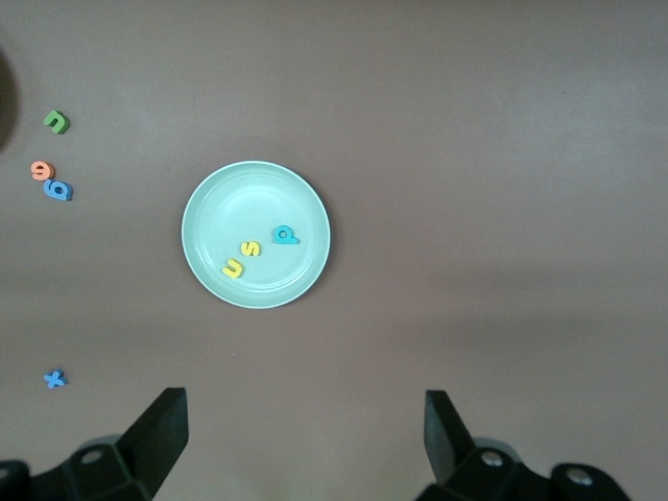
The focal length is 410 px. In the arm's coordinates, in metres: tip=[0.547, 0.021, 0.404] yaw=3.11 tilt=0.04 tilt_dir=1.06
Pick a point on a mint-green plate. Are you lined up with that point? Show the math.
Mint-green plate: pixel (252, 197)
Going straight down, the gripper lands at: (330, 254)
Error right in the image ≈ -0.105 m
Error up in the image ≈ 0.077 m
Image right, in the arm's axes = (cos(yaw), sin(yaw)) = (cos(3.11), sin(3.11)) = (-1.000, 0.032)
Image up, in the arm's axes = (-sin(yaw), cos(yaw)) = (-0.032, -1.000)
Move = error right × image right + error up × image up = -0.105 × (-1.000, 0.032) + 0.077 × (-0.032, -1.000) = (0.103, -0.080) m
New position = tip + move = (0.547, 0.021) + (0.103, -0.080) = (0.650, -0.059) m
Length of the move = √(0.103² + (-0.080)²) = 0.130 m
Lined up (within 0.02 m)? 0.130 ≥ 0.02, so no
